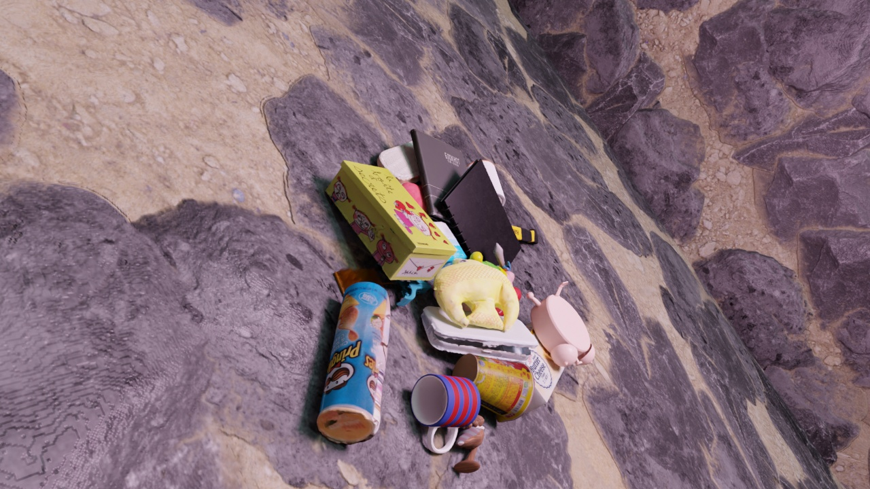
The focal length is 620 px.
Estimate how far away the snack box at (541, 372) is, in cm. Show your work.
Opposite edges: (551, 359), (524, 411)
Actual size ≈ 11.5 cm
Apparent size = √((551 − 524)² + (411 − 359)²) = 59 px
Distance from the camera = focal length × actual size / apparent size = 620 × 11.5 / 59 = 120.8 cm
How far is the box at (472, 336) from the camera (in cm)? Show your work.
Opposite edges: (422, 324), (538, 343)
Actual size ≈ 20.5 cm
Apparent size = √((538 − 422)² + (343 − 324)²) = 118 px
Distance from the camera = focal length × actual size / apparent size = 620 × 20.5 / 118 = 107.7 cm
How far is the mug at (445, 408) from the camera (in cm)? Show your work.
Opposite edges: (441, 374), (441, 453)
Actual size ≈ 11.8 cm
Apparent size = 453 − 374 = 79 px
Distance from the camera = focal length × actual size / apparent size = 620 × 11.8 / 79 = 92.6 cm
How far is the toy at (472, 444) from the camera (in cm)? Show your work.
Opposite edges: (478, 416), (469, 472)
Actual size ≈ 8.8 cm
Apparent size = √((478 − 469)² + (472 − 416)²) = 57 px
Distance from the camera = focal length × actual size / apparent size = 620 × 8.8 / 57 = 95.7 cm
